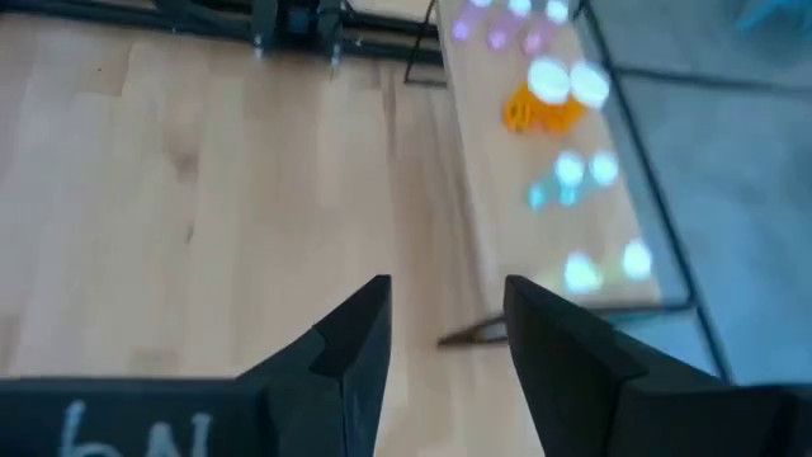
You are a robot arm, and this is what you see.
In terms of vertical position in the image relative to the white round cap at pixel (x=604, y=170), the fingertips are further down.
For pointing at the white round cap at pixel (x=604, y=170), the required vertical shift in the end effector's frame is down.
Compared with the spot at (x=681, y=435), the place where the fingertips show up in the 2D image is higher.
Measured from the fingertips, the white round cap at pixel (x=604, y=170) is 333 mm away.
